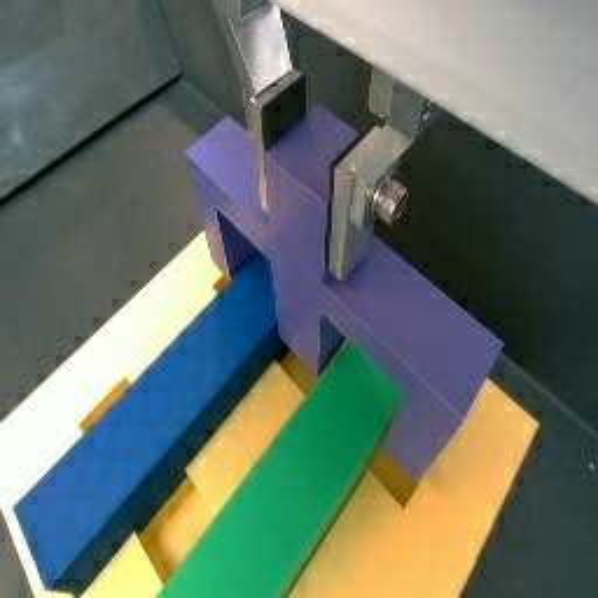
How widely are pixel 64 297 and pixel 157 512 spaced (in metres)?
0.197

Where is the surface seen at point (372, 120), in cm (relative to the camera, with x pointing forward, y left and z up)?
(28.4, -6.3, 10.4)

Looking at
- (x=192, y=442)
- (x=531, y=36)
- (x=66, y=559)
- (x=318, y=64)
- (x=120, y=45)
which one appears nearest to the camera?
(x=531, y=36)

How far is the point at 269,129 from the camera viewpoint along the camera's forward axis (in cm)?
13.5

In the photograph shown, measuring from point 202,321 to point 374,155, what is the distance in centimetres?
13.2

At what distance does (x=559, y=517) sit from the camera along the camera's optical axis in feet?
0.765

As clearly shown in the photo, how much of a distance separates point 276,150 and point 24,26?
407 millimetres

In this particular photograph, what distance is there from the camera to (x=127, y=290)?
32.3cm

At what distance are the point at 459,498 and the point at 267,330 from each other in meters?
0.122

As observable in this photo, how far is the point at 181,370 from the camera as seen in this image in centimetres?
19.7

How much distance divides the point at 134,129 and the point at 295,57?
0.703 ft

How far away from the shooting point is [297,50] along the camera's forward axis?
311mm

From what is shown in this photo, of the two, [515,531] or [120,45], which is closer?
[515,531]

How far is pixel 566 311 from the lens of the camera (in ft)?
0.777

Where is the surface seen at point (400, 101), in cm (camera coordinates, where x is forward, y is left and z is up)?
(10.1, -3.0, 4.1)

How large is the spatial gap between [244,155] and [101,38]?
13.65 inches

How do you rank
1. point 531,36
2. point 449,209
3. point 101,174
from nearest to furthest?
point 531,36
point 449,209
point 101,174

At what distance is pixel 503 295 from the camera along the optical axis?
265 mm

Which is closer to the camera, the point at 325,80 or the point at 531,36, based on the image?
the point at 531,36

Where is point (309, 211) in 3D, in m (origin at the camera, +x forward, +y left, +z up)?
(0.133, -0.006, 0.024)

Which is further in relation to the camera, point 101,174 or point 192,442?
point 101,174

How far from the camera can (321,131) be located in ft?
0.464

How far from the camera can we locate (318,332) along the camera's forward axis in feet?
0.576
